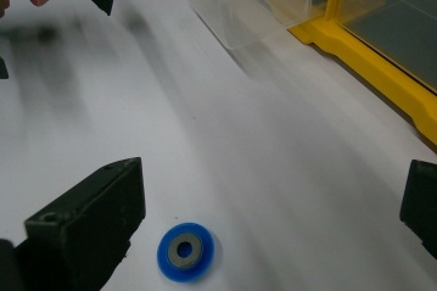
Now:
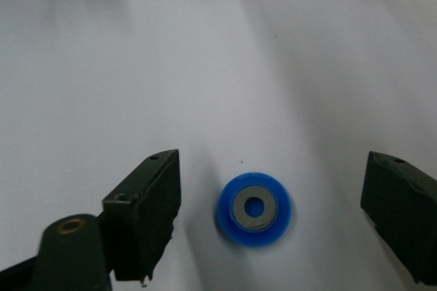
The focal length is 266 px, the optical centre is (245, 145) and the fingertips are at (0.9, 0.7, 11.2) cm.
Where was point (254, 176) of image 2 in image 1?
[183, 225]
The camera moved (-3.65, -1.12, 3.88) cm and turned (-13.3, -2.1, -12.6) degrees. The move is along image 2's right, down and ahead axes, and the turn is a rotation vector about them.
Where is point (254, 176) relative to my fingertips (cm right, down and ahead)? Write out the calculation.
In image 1: (183, 225)
Lens distortion: small
Corrected for the turn = (183, 225) rotated by (13.3, 2.1, 12.6) degrees = (187, 148)
Shift in x = 187 - 254 = -67 px
Pixels from centre = 187 - 245 = -58 px
Depth = (focal length * move right - pixels from centre * move ahead) / shift = (266 * (-3.65) - (-58) * 3.88) / (-67) = (-970.9 - (-225.04)) / (-67) = -745.86 / (-67) = 11.1 cm
Right of the camera = (x - centre x) * depth / focal length = (254 - 245) * 11.1 / 266 = 0.4 cm
Down from the camera = (y - centre y) * depth / focal length = (176 - 145) * 11.1 / 266 = 1.3 cm
From the fingertips = (right, down, depth) - fingertips = (0.4, 1.3, 11.1) - (0.9, 0.7, 11.2) = (-0.5, 0.6, -0.1) cm
Between the fingers? yes
